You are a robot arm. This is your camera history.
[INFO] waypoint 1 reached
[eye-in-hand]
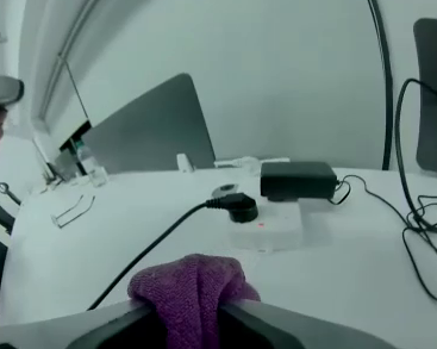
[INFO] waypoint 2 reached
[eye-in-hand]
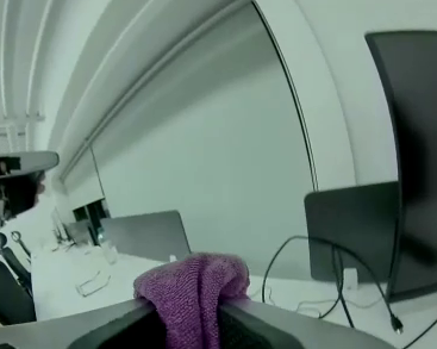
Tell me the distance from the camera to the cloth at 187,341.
66 millimeters

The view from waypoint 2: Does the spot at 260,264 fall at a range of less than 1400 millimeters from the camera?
yes

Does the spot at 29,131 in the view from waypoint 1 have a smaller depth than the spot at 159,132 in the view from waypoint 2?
no

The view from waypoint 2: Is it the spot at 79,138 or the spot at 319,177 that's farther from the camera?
the spot at 79,138

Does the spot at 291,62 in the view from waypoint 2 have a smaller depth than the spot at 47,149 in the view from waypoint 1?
yes

